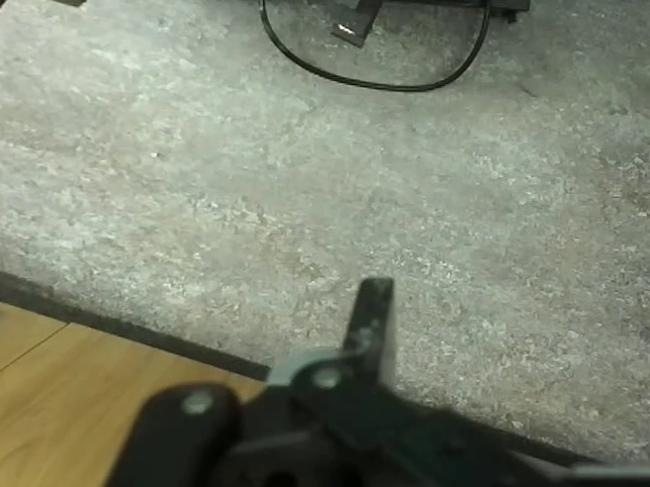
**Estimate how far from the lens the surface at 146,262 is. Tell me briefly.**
I'd estimate 1240mm.

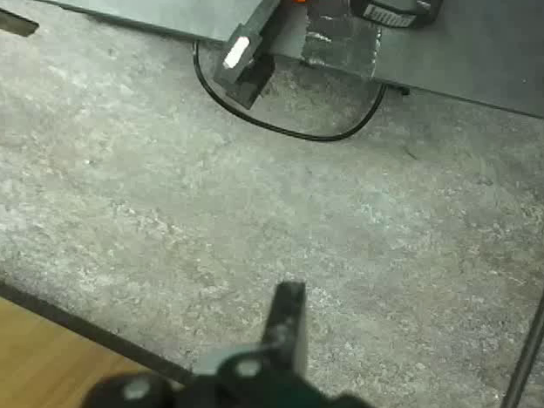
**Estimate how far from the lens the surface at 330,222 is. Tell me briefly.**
I'd estimate 1197mm.

